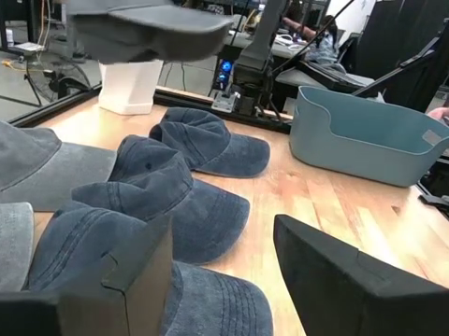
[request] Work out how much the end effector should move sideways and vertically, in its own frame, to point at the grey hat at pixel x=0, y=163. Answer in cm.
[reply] left 22.4 centimeters / down 5.1 centimeters
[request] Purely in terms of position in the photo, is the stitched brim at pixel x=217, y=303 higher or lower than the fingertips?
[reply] lower
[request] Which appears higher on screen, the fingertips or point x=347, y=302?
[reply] the fingertips
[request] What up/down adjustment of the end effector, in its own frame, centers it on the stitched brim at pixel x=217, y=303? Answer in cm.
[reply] down 11.5 centimeters
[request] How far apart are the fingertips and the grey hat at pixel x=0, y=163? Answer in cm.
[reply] ~31.8 centimeters
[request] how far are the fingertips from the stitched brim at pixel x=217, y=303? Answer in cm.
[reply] ~14.2 centimeters
